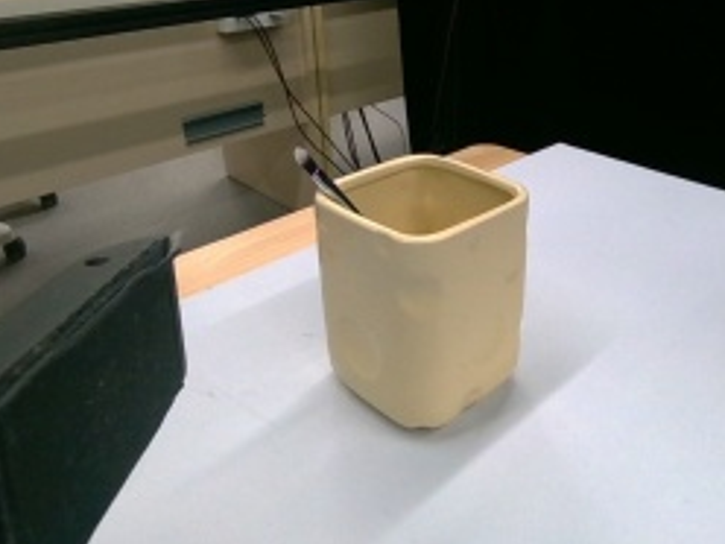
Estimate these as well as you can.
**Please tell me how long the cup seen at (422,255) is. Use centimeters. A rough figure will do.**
At full length, the cup seen at (422,255) measures close to 14 centimetres.

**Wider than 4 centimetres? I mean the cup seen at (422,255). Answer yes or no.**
yes

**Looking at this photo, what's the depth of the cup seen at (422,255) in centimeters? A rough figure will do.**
Looking through the camera, the cup seen at (422,255) is about 26 centimetres away.

